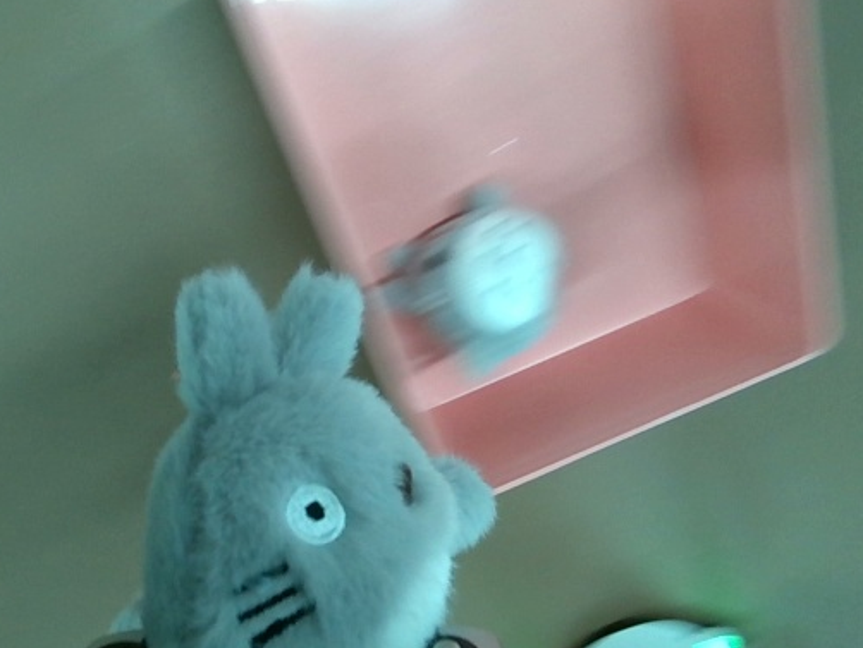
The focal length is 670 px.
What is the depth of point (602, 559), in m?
0.554
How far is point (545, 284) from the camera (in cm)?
39.6
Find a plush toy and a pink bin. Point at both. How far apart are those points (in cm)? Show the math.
Plush toy: pixel (308, 528), depth ≈ 10.6 cm
Pink bin: pixel (626, 81), depth ≈ 40.2 cm
Offset across the image ≈ 26.1 cm
Depth offset = 40.2 − 10.6 = 29.6 cm
Distance = √(offset across the image² + depth offset²) = √(26.1² + 29.6²) = 39.5 cm
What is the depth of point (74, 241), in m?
0.394
